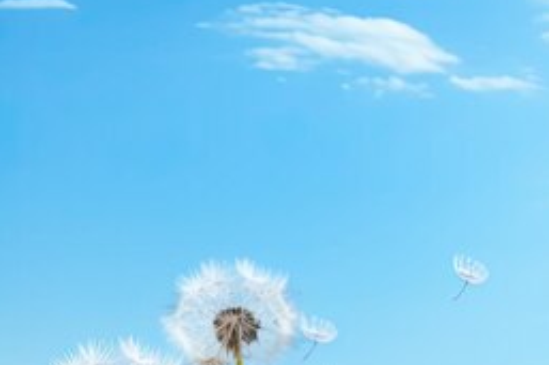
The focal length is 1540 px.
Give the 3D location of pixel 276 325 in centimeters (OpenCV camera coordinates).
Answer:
(0, 23, 251)

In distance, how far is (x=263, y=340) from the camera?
2.50 meters

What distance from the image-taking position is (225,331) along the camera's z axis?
2478 millimetres

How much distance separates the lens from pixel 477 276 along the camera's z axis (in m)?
3.07

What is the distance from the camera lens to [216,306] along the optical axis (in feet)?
8.16

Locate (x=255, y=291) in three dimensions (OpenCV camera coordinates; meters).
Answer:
(-0.03, 0.18, 2.51)

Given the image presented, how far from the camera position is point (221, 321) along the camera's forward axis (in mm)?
2483

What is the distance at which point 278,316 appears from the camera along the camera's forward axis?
2509 millimetres

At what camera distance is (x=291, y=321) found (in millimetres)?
2505

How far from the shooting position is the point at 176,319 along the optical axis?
2.49 m

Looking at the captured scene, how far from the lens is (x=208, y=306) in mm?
2488
